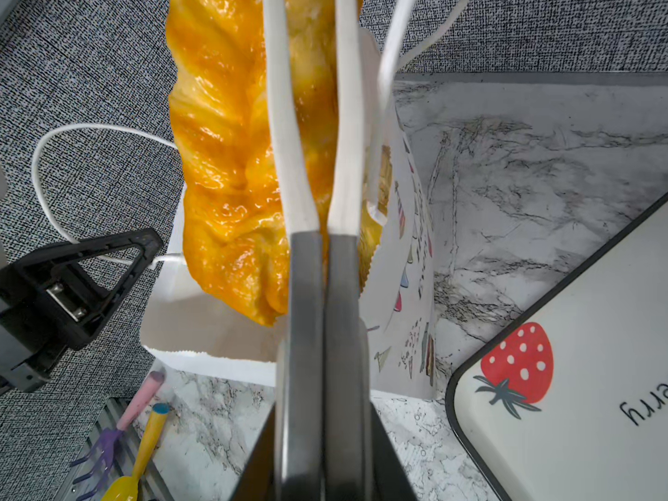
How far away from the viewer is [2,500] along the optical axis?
0.505 m

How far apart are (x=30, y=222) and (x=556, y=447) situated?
2.233 ft

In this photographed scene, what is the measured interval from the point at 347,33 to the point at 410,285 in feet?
0.446

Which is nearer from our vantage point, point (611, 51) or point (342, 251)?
point (342, 251)

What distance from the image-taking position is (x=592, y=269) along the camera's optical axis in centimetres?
30.5

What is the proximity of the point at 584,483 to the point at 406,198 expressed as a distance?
280 millimetres

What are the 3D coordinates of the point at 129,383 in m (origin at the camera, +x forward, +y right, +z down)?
(0.614, -0.408, 0.247)

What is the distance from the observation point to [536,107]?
0.403 m

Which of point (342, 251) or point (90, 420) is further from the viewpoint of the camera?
point (90, 420)

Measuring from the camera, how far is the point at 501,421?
303mm

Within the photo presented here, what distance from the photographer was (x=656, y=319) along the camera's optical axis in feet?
0.908

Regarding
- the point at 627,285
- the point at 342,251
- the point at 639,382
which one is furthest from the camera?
the point at 627,285

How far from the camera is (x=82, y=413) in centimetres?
56.3

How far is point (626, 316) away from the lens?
0.939 ft

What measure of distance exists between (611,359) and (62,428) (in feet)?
2.626

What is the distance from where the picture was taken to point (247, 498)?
0.060 metres

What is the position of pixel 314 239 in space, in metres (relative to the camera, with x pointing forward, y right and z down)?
(0.079, -0.005, -0.003)
